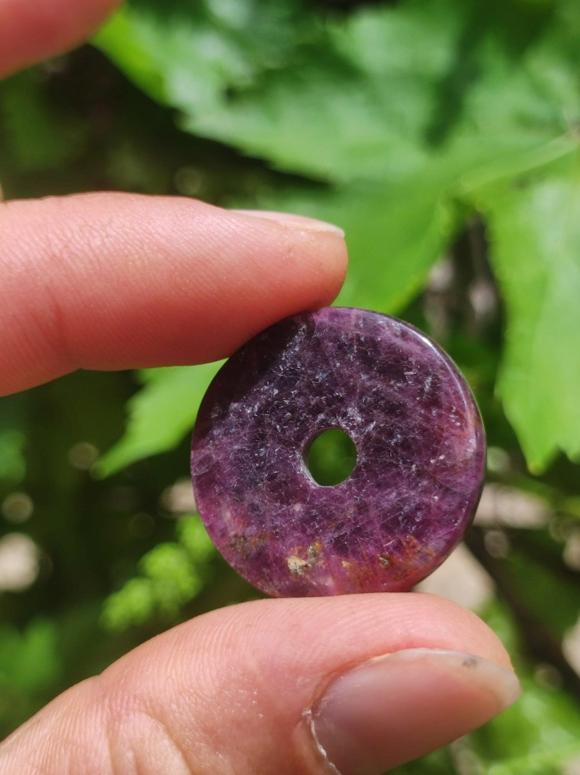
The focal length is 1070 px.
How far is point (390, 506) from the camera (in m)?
0.102
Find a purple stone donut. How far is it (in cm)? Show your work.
Pixel: (385, 476)
Edges: (215, 542), (456, 369)
Size in pixels = sqrt((456 - 215)^2 + (542 - 369)^2) = 297 px
Real size: about 2.9 cm
Depth = focal length * real size / size in pixels = 1070 * 2.9 / 297 = 10.4 cm
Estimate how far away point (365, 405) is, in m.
0.104
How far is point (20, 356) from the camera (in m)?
0.120
